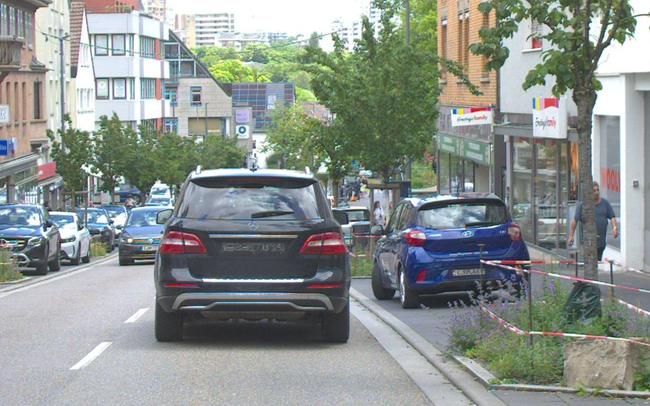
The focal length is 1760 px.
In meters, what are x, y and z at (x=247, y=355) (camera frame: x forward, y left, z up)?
(16.00, 0.70, -1.38)

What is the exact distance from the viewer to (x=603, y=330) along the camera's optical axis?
13.7 m

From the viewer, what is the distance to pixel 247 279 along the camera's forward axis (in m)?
16.3

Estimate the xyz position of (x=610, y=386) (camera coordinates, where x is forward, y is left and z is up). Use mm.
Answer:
(12572, -2023, -1296)

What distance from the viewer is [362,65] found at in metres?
35.6

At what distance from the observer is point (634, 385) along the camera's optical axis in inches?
492

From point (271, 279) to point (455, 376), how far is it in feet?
8.21

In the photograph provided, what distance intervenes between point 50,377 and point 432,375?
310 centimetres

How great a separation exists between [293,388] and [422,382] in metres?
1.15

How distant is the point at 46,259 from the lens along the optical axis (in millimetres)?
39415

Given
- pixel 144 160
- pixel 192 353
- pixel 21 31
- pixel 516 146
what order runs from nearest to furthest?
pixel 192 353
pixel 516 146
pixel 21 31
pixel 144 160

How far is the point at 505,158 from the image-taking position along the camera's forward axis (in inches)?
1828

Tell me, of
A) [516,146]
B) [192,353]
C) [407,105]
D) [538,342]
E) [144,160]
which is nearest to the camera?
[538,342]

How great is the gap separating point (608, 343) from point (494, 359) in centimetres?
241

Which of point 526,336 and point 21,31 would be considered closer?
point 526,336

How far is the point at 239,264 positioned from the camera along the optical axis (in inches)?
643

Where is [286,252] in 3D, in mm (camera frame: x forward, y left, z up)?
(16370, 356, -460)

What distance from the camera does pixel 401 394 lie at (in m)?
12.9

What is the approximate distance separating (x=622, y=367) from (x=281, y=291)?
4.52 metres

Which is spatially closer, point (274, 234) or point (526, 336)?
point (526, 336)

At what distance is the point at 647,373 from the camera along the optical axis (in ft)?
41.0

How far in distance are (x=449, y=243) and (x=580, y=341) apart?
910cm

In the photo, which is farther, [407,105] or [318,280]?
[407,105]
